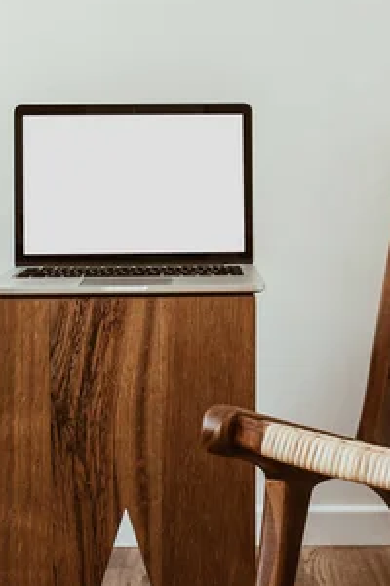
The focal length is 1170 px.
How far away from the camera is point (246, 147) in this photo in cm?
163

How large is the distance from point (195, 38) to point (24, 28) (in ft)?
0.90

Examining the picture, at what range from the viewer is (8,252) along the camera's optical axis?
1899 mm

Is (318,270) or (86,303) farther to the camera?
(318,270)

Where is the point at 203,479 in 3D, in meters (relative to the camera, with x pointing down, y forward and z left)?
(0.21, 1.35, -0.01)

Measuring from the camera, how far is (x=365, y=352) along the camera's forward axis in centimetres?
192

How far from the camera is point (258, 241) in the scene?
6.25ft

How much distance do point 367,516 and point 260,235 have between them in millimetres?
496

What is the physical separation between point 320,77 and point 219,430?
0.93m

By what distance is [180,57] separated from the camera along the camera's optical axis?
6.12 feet

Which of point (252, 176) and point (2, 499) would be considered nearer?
point (2, 499)

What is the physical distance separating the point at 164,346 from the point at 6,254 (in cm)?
65

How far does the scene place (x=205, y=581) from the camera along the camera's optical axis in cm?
136

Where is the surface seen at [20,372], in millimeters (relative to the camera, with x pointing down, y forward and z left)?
(88, 1327, 195)

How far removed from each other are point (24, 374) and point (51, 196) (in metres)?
0.38

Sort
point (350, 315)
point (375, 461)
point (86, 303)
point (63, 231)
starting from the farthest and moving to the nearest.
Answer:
1. point (350, 315)
2. point (63, 231)
3. point (86, 303)
4. point (375, 461)

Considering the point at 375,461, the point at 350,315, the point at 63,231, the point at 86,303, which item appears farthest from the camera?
the point at 350,315

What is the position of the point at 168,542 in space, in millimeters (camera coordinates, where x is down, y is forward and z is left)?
(282, 1356, 30)

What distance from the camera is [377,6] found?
6.07ft

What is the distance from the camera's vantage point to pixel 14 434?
4.39 ft

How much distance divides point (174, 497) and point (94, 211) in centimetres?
46

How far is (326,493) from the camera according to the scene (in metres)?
1.96

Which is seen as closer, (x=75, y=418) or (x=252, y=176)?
(x=75, y=418)
